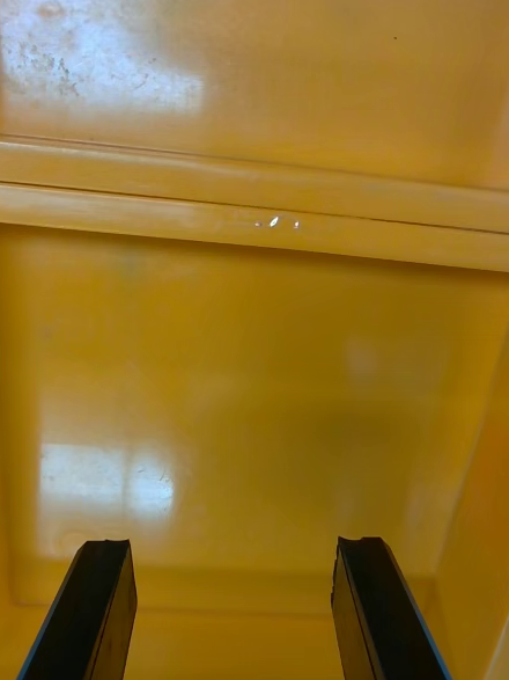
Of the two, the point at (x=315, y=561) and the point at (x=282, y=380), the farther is the point at (x=315, y=561).
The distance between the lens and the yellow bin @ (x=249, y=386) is 27.2 cm.
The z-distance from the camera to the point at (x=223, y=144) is 22.9 cm.
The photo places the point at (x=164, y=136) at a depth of 22.6 cm.
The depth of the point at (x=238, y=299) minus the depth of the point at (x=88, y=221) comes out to 7.9 cm.
